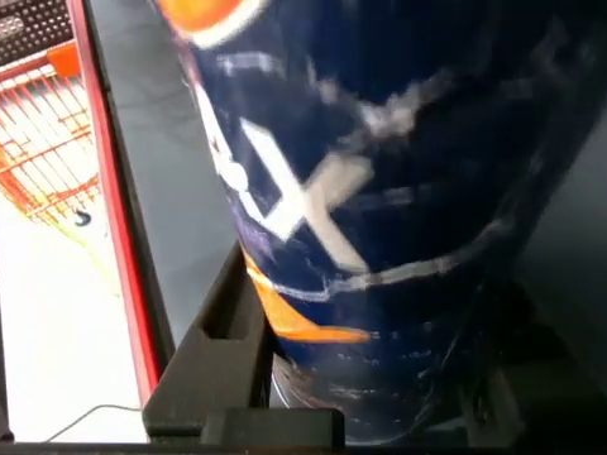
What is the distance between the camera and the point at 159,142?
0.262 m

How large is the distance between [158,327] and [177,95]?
0.173m

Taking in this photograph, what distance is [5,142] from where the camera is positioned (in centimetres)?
67.3

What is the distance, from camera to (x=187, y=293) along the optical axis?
0.650 feet

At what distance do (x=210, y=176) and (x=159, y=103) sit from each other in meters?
0.084

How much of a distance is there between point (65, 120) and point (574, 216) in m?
0.734

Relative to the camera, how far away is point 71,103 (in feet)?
2.223

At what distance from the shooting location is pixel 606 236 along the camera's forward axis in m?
0.185

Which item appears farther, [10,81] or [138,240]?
[10,81]

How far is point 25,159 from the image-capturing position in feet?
2.304

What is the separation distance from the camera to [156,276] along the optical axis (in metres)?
0.205

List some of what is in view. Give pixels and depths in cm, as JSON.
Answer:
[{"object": "cart", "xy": [13, 114], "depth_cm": 65.0}]

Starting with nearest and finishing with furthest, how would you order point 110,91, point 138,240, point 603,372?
point 603,372 < point 138,240 < point 110,91

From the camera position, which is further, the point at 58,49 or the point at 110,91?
the point at 58,49

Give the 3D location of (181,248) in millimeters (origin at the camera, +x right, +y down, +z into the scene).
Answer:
(-61, 11, 214)

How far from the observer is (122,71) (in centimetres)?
31.9

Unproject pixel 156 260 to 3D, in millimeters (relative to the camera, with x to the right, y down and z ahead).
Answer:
(-72, 17, 210)

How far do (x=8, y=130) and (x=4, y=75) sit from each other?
0.285 feet
